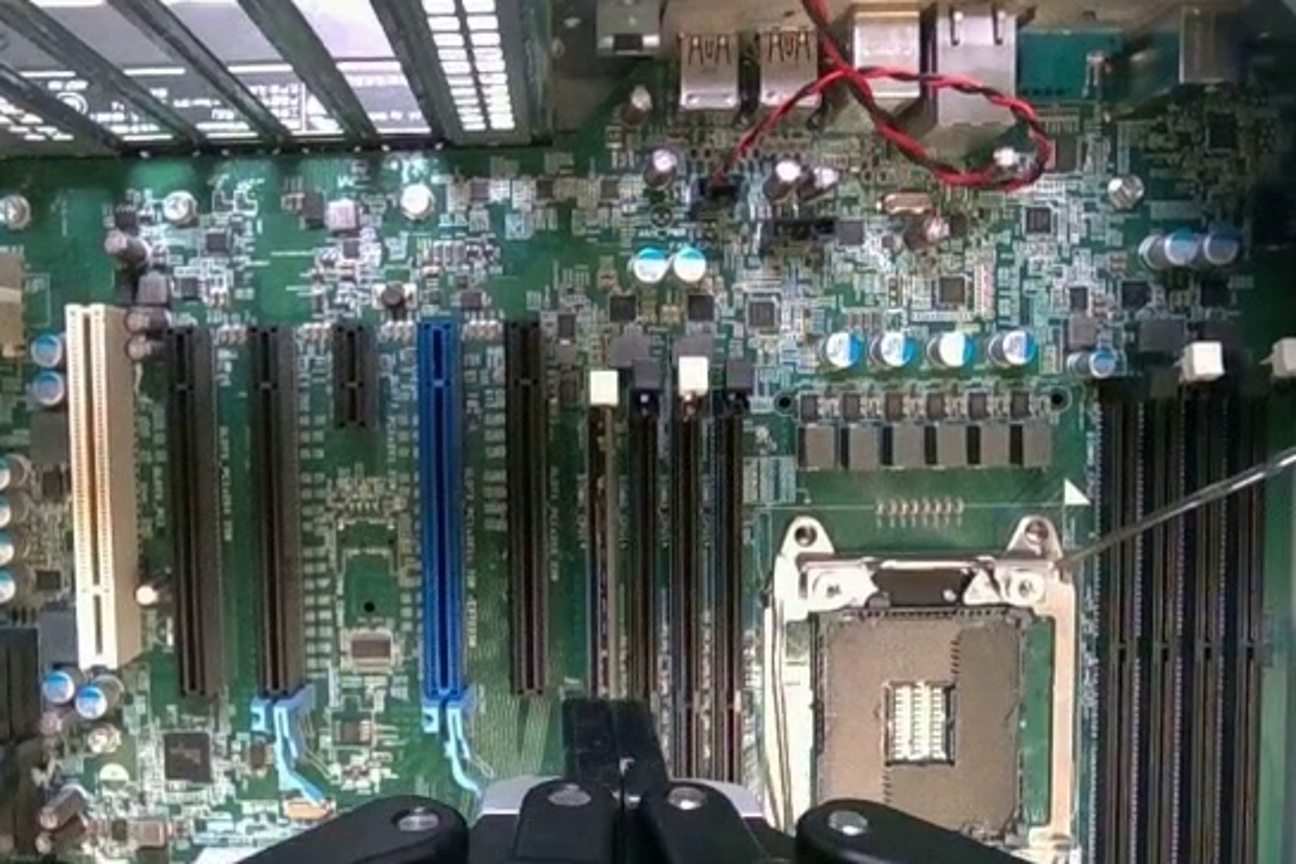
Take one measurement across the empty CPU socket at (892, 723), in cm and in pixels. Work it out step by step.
True span ≈ 4.7 cm
Endpoints: (823, 723), (1016, 723)
Apparent span = 1016 - 823 = 193 px
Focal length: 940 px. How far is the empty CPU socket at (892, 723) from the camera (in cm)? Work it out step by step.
Distance from the camera = focal length · true span / apparent span = 940 · 4.7 / 193 = 22.9 cm
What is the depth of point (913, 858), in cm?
9.7
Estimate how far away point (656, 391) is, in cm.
21.3
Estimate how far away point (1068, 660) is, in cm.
22.8
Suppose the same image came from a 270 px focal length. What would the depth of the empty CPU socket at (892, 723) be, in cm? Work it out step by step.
Distance from the camera = focal length · true span / apparent span = 270 · 4.7 / 193 = 6.6 cm
